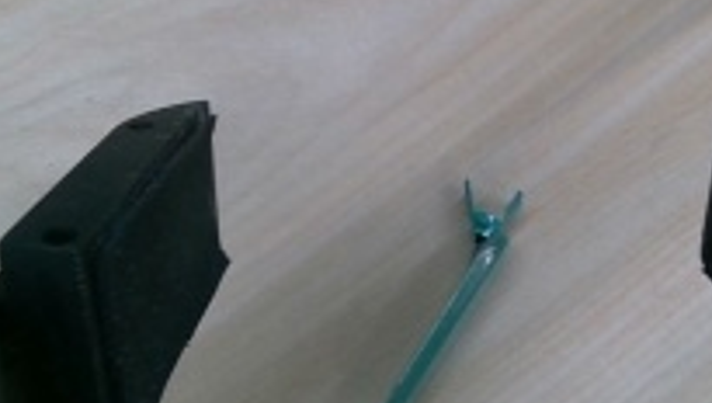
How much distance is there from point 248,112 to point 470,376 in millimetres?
74

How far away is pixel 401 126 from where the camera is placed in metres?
0.167

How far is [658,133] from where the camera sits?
0.558 ft

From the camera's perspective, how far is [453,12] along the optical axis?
0.174m

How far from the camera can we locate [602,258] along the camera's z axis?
163 millimetres

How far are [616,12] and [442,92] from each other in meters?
0.049

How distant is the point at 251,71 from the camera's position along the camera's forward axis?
0.168 metres

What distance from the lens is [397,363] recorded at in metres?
0.157

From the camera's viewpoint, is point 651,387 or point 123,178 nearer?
point 123,178

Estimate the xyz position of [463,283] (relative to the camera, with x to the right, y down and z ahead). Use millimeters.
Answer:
(22, 16, 153)

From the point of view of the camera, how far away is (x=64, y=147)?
16.2 centimetres

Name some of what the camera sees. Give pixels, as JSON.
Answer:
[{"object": "green tie", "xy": [453, 310]}]

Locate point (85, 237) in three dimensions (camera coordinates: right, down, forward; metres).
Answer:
(-0.026, 0.003, 0.076)

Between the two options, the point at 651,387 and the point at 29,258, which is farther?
the point at 651,387

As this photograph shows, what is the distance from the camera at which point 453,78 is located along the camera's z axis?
6.70 inches

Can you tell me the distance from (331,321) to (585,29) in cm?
9.0

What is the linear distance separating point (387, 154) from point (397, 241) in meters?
0.019
